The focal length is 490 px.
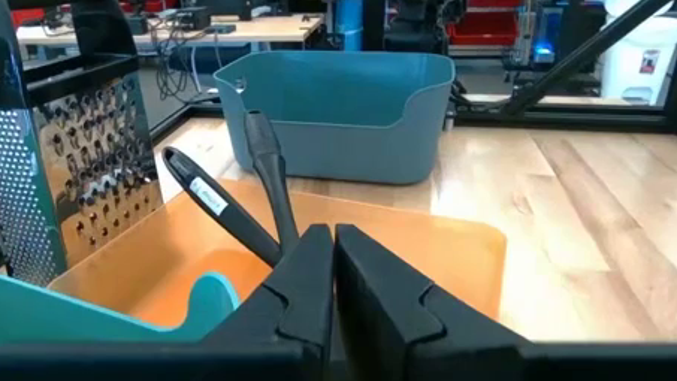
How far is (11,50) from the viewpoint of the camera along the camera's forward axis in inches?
9.79

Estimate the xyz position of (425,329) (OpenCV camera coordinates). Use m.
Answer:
(0.011, 0.017, 0.063)

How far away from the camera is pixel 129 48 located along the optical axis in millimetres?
342

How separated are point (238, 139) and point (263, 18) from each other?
2.055 meters

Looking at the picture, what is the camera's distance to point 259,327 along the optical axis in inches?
2.46

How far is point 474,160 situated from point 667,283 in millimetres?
265

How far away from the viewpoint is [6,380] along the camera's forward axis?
0.110 feet

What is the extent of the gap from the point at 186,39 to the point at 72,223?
1913 mm

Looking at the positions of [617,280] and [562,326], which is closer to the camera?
[562,326]

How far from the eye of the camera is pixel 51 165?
281 millimetres

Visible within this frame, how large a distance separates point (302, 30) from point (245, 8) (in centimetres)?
55.3

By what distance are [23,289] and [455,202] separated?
0.406 m

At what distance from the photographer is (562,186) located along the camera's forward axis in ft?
1.876

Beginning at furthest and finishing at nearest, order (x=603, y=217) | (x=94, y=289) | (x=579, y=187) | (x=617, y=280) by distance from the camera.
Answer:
(x=579, y=187) → (x=603, y=217) → (x=617, y=280) → (x=94, y=289)

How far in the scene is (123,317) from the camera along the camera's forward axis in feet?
0.813

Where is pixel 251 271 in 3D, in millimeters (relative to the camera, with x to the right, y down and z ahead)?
(-74, 68, 409)

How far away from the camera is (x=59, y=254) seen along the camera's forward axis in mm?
300

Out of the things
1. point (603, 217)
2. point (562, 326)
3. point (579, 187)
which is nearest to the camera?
point (562, 326)

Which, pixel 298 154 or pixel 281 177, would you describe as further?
pixel 298 154

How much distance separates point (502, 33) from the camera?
3865 mm

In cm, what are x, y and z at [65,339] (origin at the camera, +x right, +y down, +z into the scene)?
(-16.2, 8.9, 27.4)

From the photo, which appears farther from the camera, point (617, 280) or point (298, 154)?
point (298, 154)

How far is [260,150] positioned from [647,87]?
360.4 cm
